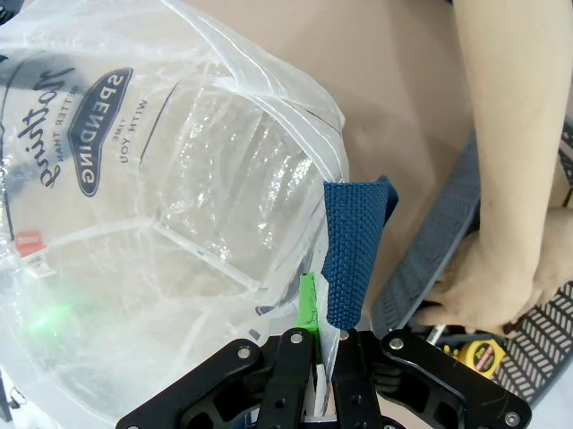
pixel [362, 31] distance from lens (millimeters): 323
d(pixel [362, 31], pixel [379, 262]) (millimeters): 269
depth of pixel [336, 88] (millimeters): 339
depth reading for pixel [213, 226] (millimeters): 324
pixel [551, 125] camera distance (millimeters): 149
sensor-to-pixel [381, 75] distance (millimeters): 329
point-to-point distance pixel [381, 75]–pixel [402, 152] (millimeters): 90
